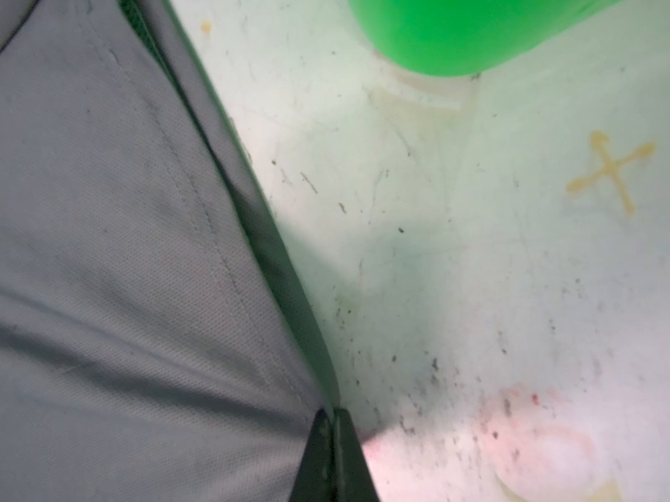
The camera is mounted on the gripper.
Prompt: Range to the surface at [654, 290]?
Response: Around 9.2 centimetres

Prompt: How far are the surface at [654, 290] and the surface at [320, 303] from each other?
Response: Around 10.9 centimetres

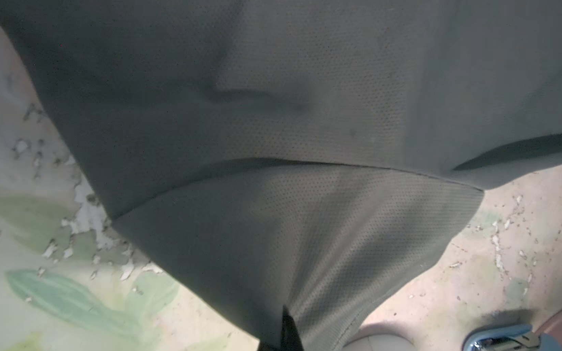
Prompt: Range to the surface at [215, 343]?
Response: Around 13.3 centimetres

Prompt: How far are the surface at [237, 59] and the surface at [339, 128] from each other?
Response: Around 5.2 centimetres

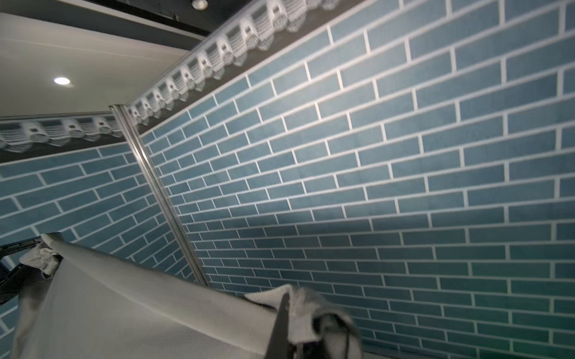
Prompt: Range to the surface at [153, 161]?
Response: Around 80.6 centimetres

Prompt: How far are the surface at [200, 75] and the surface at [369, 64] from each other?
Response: Around 44.7 centimetres

